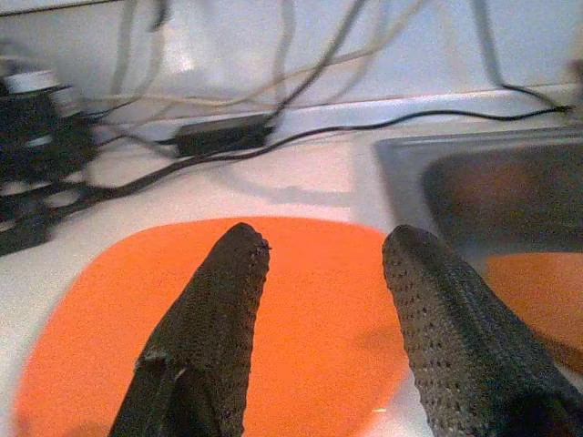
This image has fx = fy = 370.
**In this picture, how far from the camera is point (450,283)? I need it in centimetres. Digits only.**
7.0

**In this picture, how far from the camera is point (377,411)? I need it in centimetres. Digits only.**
16.9

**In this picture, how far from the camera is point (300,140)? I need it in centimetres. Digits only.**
51.2

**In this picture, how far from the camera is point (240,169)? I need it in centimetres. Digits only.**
45.4

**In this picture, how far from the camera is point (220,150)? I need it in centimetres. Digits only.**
49.4

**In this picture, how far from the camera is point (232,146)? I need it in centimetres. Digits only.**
49.6

